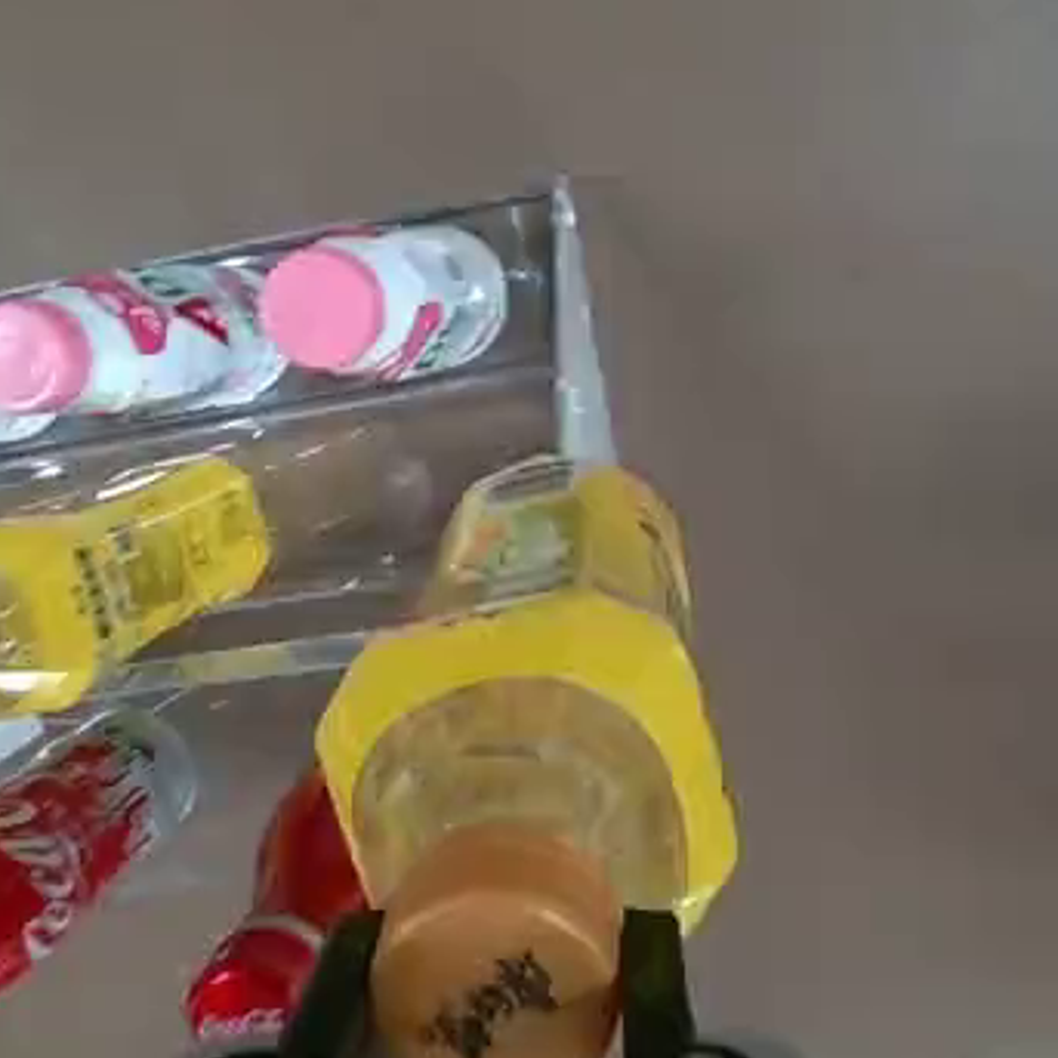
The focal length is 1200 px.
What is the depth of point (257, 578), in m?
0.529
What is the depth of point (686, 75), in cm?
55.2
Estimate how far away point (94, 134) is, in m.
0.591
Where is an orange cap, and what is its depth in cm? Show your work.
Location: (501, 923)
Edges: (375, 961), (615, 976)
Apparent span = √((615 - 375)² + (976 - 961)²) = 240 px
Actual span ≈ 2.7 cm
Depth = focal length × actual span / apparent span = 1200 × 2.7 / 240 = 13.5 cm
